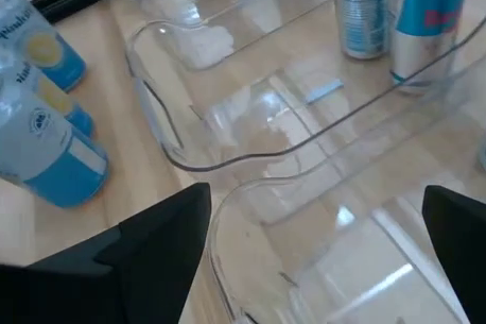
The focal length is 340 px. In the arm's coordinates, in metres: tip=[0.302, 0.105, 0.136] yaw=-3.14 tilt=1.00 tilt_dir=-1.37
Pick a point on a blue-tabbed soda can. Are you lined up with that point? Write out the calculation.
Blue-tabbed soda can: pixel (10, 134)
Going straight down, the gripper lands at: (368, 286)
Offset right in the picture ≈ -0.233 m
Offset up in the picture ≈ 0.092 m
Picture right, in the arm's axes = (cos(yaw), sin(yaw)) = (cos(-3.14), sin(-3.14)) = (-1.000, -0.002)
Picture up, in the arm's axes = (-sin(yaw), cos(yaw)) = (0.002, -1.000)
Move = offset right × picture right + offset up × picture up = -0.233 × (-1.000, -0.002) + 0.092 × (0.002, -1.000) = (0.233, -0.092) m
Target = tip + move = (0.302, 0.105) + (0.233, -0.092) = (0.535, 0.013) m
Distance to move = √(0.233² + (-0.092)²) = 0.251 m
Lined up (within 0.02 m)? 0.251 ≥ 0.02, so no
